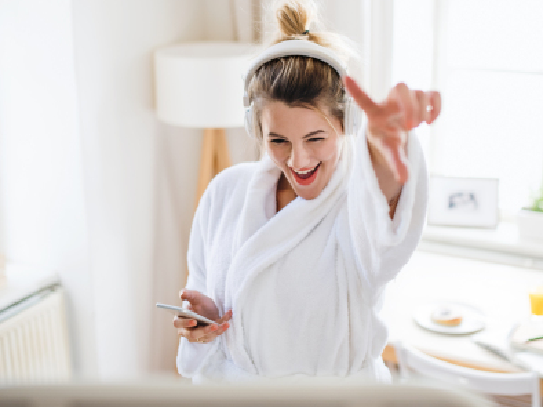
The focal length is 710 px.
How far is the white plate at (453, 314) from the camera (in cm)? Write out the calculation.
Endpoints: (412, 316), (484, 319)
Actual size ≈ 22.4 cm
Apparent size = sqrt((484 - 412)^2 + (319 - 316)^2) = 72 px
Depth = focal length * actual size / apparent size = 710 * 22.4 / 72 = 220.9 cm
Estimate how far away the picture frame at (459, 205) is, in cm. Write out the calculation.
Endpoints: (428, 203), (497, 202)
Actual size ≈ 27.8 cm
Apparent size = sqrt((497 - 428)^2 + (203 - 202)^2) = 69 px
Depth = focal length * actual size / apparent size = 710 * 27.8 / 69 = 286.1 cm
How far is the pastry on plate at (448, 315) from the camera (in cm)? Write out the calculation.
Endpoints: (432, 311), (461, 321)
Actual size ≈ 9.5 cm
Apparent size = sqrt((461 - 432)^2 + (321 - 311)^2) = 31 px
Depth = focal length * actual size / apparent size = 710 * 9.5 / 31 = 217.6 cm
